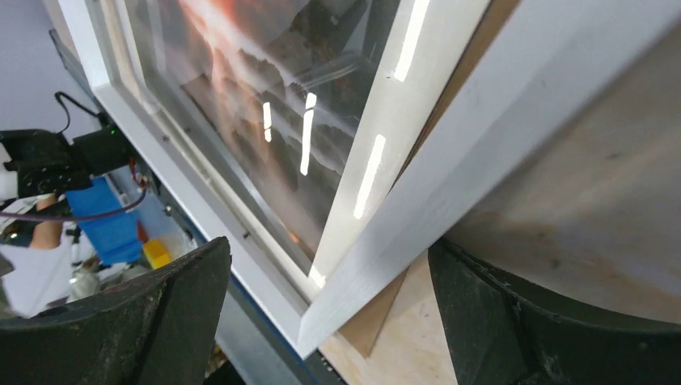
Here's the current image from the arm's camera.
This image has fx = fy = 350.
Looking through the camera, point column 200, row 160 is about 333 mm away.
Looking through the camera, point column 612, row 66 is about 67 mm away.
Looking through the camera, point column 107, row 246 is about 956 mm away.
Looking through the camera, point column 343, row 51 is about 136 mm away.
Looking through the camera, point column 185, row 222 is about 489 mm away.
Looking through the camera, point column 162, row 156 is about 368 mm away.
